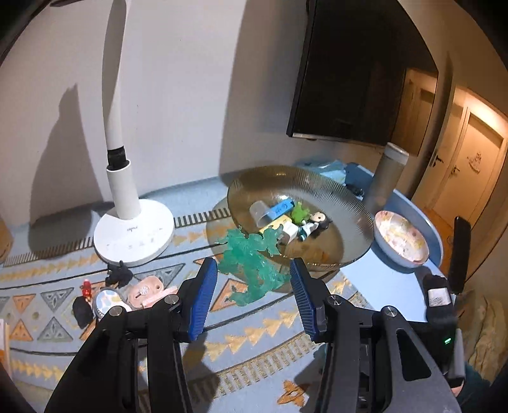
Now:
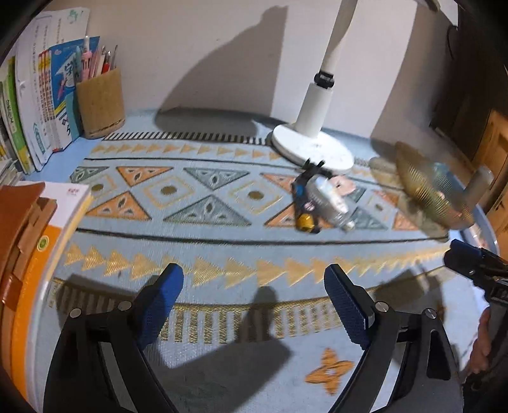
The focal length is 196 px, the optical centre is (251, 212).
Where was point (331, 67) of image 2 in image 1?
[116, 140]
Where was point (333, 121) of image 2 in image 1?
[165, 179]
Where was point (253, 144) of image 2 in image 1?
[82, 248]
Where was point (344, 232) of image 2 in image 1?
hidden
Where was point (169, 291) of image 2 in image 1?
on the gripper
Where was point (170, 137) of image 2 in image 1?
[34, 258]
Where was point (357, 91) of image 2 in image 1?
[179, 135]
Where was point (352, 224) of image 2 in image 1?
hidden
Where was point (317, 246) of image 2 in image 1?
hidden
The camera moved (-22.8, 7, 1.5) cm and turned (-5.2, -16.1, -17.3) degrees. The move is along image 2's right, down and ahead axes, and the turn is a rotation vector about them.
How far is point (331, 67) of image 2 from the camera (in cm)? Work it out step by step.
Same point in image 1: (116, 140)
Lens distortion: too large to triangulate
Depth ≈ 24.3 cm
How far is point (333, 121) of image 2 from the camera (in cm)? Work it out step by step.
Same point in image 1: (165, 179)
Lens distortion: too large to triangulate
Depth ≈ 38.9 cm
